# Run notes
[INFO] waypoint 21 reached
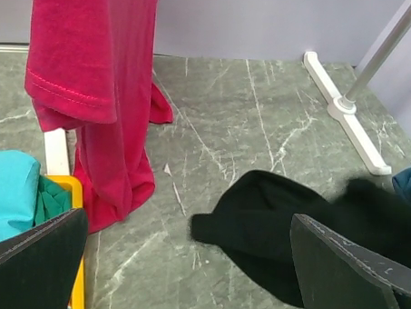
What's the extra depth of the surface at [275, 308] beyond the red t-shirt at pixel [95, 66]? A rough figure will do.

Just about 20 cm.

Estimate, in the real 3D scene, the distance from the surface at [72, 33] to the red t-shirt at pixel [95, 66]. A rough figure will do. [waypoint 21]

Roughly 3 cm in a straight line.

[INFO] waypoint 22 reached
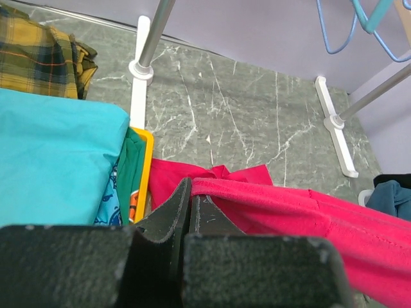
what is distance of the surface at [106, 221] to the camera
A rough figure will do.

Estimated at 36 cm.

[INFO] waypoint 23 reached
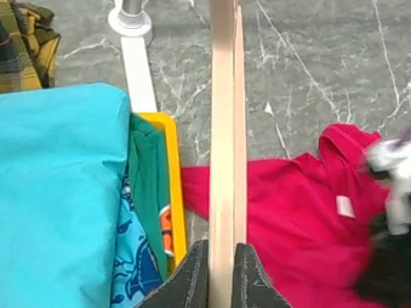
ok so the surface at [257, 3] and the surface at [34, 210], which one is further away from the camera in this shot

The surface at [257, 3] is deeper.

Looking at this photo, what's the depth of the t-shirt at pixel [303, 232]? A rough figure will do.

Depth: 51 cm.

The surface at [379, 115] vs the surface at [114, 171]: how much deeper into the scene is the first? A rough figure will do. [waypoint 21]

My estimate is 45 cm.

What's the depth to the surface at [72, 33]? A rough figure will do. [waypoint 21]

I'd estimate 25 cm.

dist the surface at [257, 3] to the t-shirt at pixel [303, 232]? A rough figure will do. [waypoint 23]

Roughly 39 cm in a straight line.

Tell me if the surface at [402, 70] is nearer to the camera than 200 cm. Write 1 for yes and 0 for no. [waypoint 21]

1

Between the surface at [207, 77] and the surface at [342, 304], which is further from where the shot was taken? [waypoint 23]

That's the surface at [207, 77].

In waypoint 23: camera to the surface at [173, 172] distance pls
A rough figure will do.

I'd estimate 49 cm.

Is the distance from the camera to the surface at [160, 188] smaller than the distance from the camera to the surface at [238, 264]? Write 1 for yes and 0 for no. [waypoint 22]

0

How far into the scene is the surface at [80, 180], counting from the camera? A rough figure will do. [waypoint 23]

About 46 cm from the camera.

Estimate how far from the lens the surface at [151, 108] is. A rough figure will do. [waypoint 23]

58 cm, roughly.

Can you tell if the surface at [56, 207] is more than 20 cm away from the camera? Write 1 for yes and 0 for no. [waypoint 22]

1

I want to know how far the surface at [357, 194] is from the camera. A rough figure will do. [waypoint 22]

Looks like 69 cm.

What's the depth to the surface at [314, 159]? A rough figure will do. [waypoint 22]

Roughly 69 cm.

